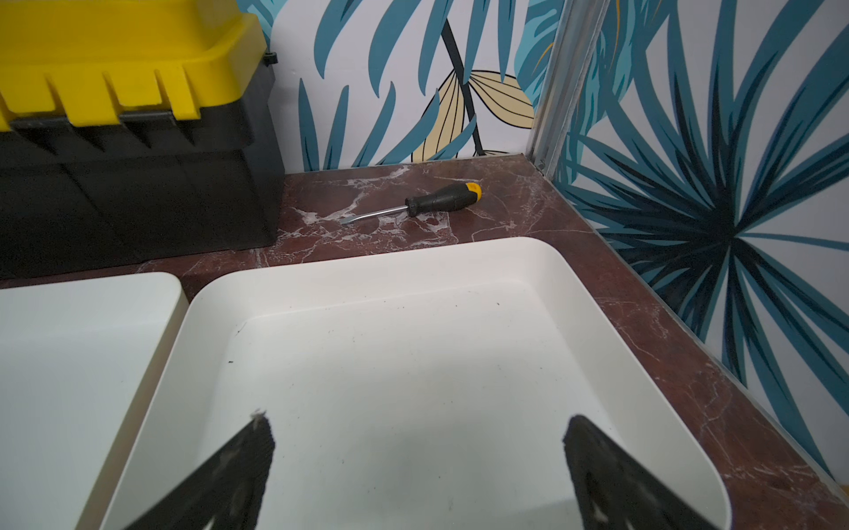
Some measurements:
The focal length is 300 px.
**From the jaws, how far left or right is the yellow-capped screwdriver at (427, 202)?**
right: 0.8 cm

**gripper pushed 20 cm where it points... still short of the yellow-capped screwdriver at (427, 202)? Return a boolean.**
true

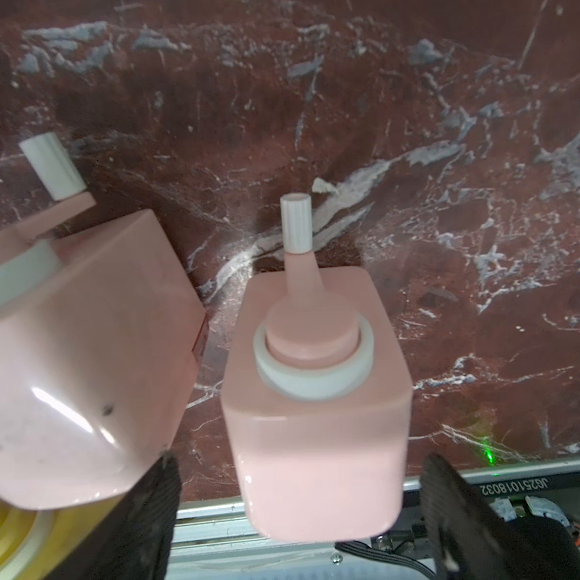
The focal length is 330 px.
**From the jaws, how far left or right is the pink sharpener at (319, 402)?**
right: 0.5 cm

